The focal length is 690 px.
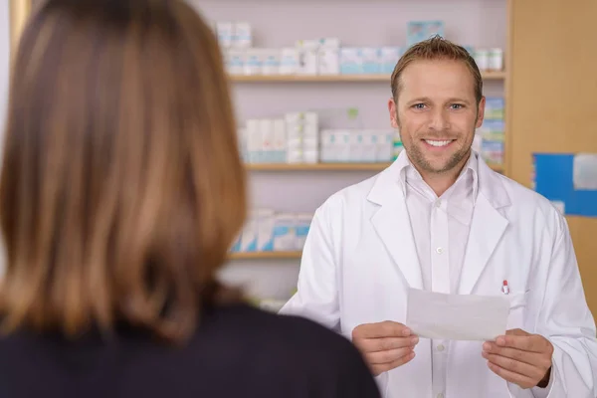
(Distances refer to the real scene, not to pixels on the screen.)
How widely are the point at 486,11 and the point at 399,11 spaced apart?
54 centimetres

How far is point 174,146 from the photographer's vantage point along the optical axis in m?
0.72

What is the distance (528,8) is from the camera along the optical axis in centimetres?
399

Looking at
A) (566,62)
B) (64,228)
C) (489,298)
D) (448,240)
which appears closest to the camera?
(64,228)

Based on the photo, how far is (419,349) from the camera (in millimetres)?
2000

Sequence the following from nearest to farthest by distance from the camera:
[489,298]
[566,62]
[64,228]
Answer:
[64,228] → [489,298] → [566,62]

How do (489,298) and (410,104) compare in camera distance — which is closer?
(489,298)

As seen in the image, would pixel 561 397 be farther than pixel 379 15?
No

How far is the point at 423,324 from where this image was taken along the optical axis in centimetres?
171

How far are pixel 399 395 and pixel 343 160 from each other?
2242mm

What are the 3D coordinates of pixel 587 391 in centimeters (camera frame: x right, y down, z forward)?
(81, 54, 191)

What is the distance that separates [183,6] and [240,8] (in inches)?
148

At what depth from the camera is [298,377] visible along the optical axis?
2.43ft

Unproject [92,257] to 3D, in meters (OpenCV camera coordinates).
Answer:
(-0.21, 0.06, 0.71)

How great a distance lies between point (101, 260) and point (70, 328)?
0.26 ft

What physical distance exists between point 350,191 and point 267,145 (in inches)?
74.1

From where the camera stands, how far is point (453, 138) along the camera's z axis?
211 centimetres

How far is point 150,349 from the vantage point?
0.71 meters

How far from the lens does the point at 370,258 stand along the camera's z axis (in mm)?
2137

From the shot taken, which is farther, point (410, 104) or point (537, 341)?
point (410, 104)

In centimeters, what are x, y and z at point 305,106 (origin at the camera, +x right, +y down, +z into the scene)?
(5, -59, 437)

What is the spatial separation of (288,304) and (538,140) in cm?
240

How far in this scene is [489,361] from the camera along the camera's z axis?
1.73m
